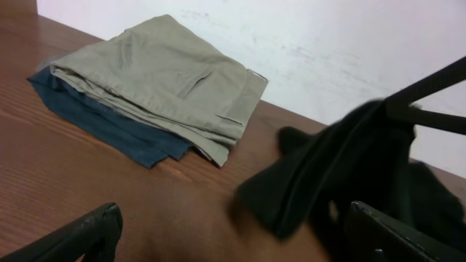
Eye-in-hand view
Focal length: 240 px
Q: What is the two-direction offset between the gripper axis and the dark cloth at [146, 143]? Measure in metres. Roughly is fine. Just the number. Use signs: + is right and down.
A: (-0.12, 0.08)
